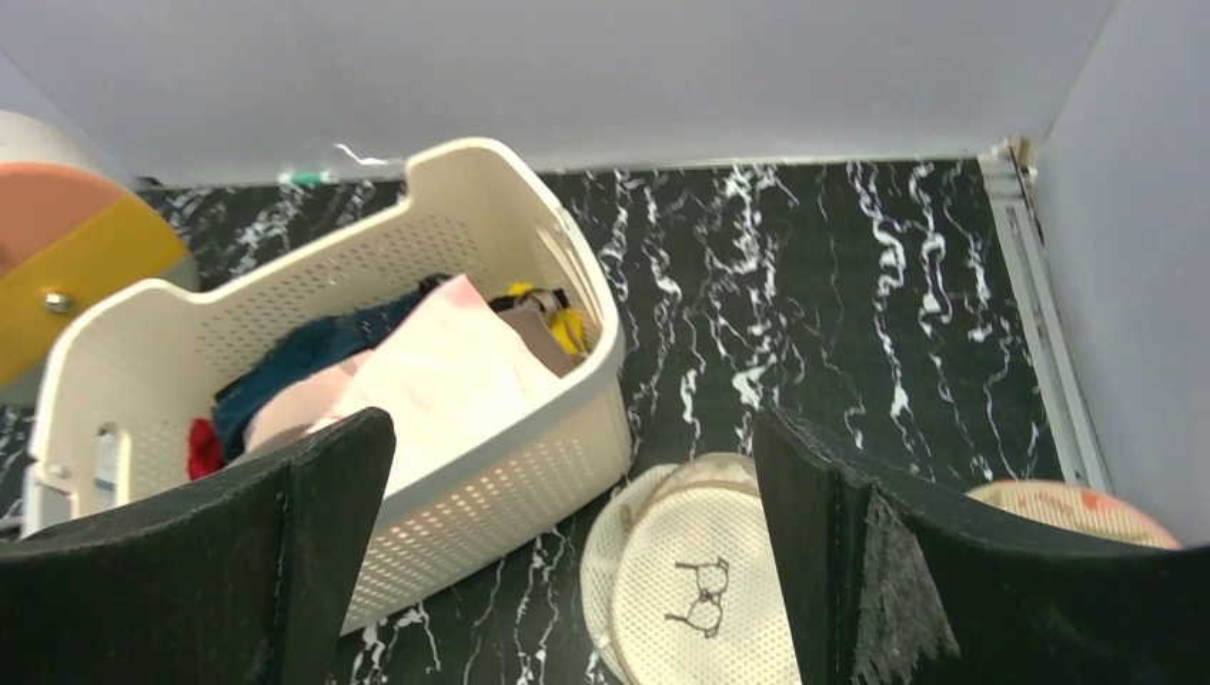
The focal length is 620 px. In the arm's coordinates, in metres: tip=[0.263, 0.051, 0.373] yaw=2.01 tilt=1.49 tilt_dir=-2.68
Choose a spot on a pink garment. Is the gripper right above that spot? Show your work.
Pink garment: pixel (455, 377)
Going straight down, the gripper lands at: (678, 649)
Error right in the picture ~ -0.130 m
Error up in the picture ~ 0.156 m
Picture right, in the arm's axes = (cos(yaw), sin(yaw)) = (cos(2.01), sin(2.01)) = (-0.425, 0.905)
Picture up, in the arm's axes = (-sin(yaw), cos(yaw)) = (-0.905, -0.425)
Move = error right * picture right + error up * picture up = -0.130 * (-0.425, 0.905) + 0.156 * (-0.905, -0.425) = (-0.086, -0.184) m
New position = tip + move = (0.263, 0.051) + (-0.086, -0.184) = (0.177, -0.133) m
Length of the move = sqrt((-0.086)**2 + (-0.184)**2) = 0.203 m
Lined up (within 0.02 m)? 0.203 >= 0.02, so no
